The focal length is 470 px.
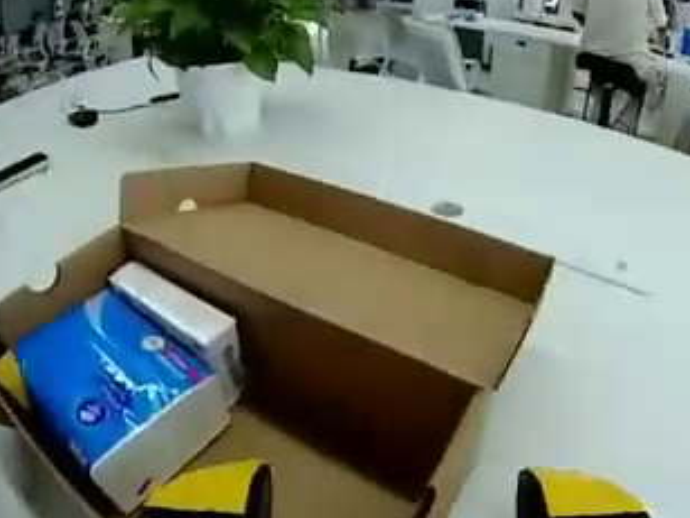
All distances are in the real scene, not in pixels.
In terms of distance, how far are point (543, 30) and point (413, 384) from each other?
11.904 feet

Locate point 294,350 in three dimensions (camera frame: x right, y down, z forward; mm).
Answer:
(-29, 52, 266)

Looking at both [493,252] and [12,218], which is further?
[12,218]

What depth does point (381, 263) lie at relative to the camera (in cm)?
36.0

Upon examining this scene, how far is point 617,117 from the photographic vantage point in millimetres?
2390

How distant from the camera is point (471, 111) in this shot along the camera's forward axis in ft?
3.00

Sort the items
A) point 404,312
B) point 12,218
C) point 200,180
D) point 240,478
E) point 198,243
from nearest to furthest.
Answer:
point 240,478, point 404,312, point 198,243, point 200,180, point 12,218

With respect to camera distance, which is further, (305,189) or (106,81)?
(106,81)

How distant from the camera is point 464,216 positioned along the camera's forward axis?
530mm

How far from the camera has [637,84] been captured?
2109mm

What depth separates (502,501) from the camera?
24.3cm

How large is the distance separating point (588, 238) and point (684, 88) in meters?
2.66

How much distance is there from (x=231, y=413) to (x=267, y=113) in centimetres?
69.5

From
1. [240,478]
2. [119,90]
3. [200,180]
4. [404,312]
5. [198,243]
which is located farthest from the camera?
[119,90]

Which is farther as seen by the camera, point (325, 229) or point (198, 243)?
point (325, 229)

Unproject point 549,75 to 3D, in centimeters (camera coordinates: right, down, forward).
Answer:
(133.4, -122.0, 274.7)

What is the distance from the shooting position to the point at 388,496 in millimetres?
247

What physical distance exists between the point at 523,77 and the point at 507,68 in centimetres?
12.9

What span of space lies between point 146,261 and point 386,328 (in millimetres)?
186

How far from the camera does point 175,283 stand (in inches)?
12.29

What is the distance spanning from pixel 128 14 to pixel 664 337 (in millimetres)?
857

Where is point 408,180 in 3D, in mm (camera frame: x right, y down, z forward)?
(83, -103, 611)

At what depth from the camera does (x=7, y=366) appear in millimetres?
237
